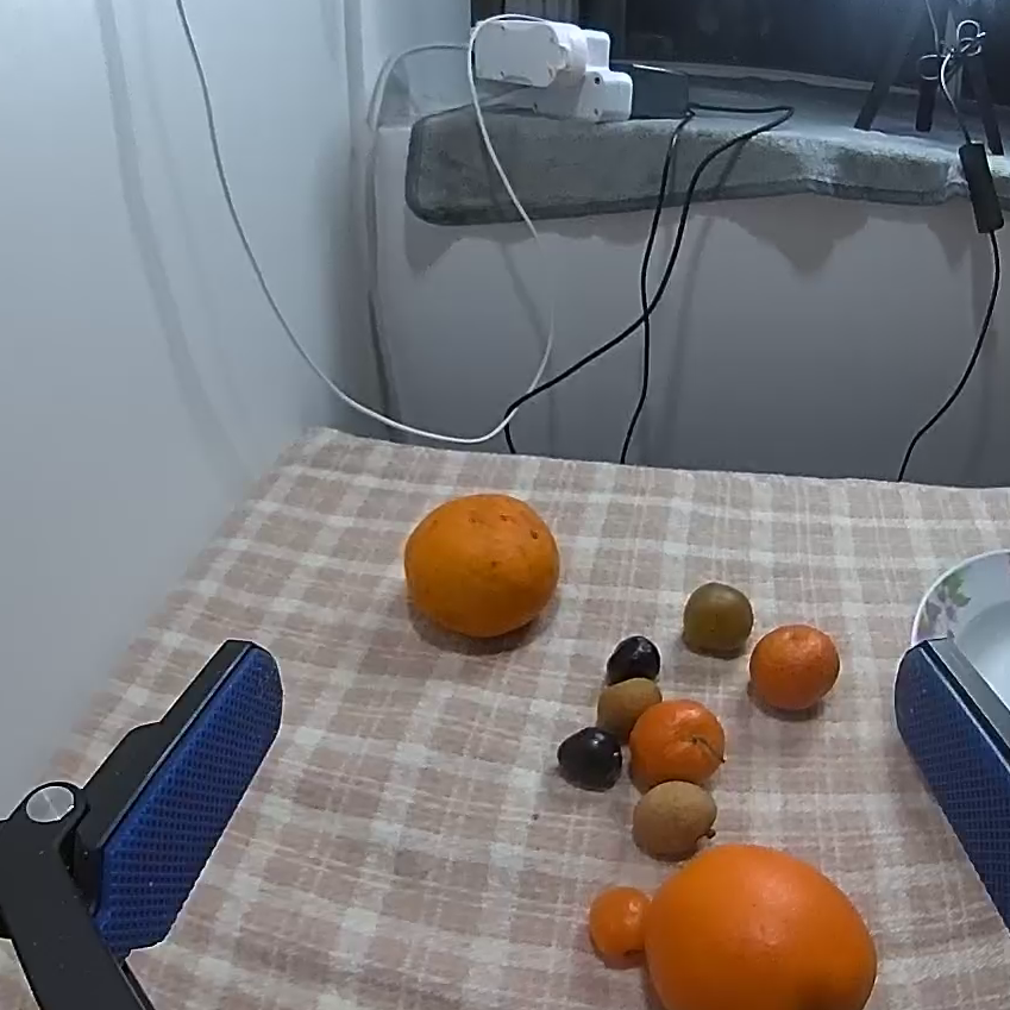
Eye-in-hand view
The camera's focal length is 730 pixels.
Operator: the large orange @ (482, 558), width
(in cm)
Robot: 7.2 centimeters.
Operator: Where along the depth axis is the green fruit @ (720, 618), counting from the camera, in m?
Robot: 0.325 meters.
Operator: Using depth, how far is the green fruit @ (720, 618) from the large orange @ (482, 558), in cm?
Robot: 11.2 centimeters.
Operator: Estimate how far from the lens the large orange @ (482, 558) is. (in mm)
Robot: 320 millimeters.
